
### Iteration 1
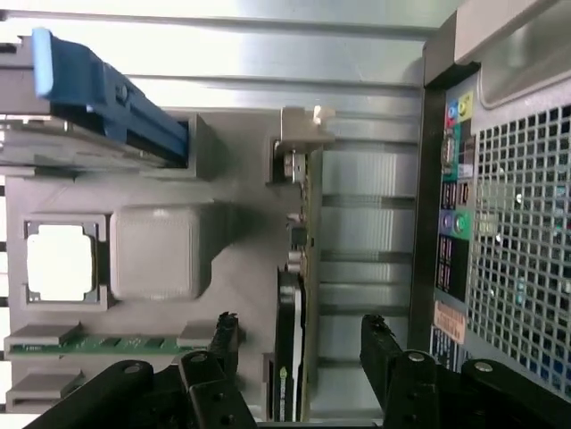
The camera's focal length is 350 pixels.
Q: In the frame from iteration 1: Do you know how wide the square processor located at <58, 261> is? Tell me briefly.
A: 0.042 metres, roughly.

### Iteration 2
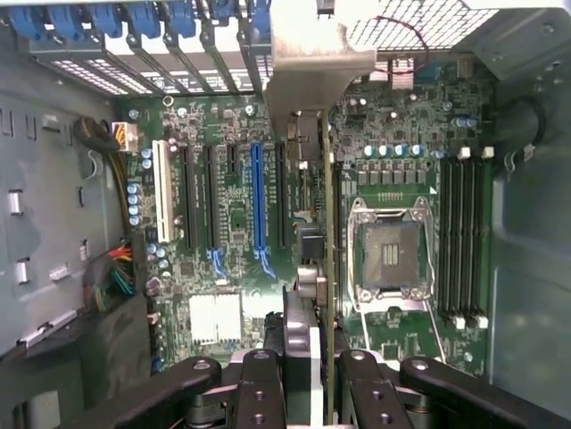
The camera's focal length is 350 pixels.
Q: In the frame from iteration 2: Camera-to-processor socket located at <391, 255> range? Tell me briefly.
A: 0.312 metres, roughly.
